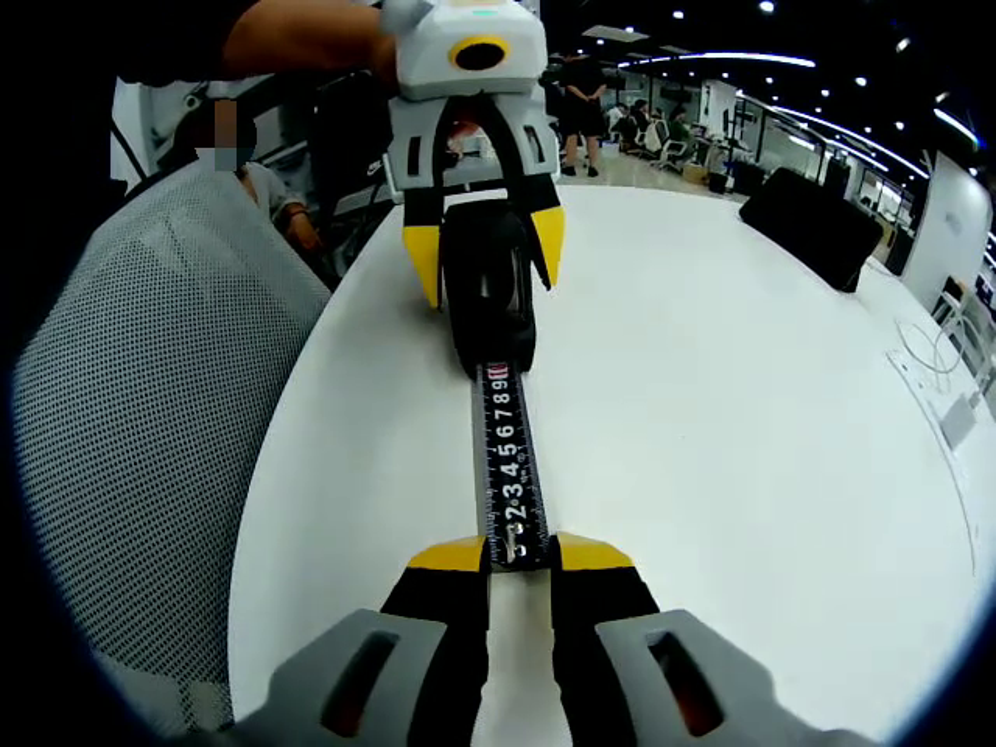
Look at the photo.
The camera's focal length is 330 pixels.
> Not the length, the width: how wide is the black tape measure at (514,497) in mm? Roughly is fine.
21mm
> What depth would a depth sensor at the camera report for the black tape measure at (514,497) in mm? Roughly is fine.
127mm
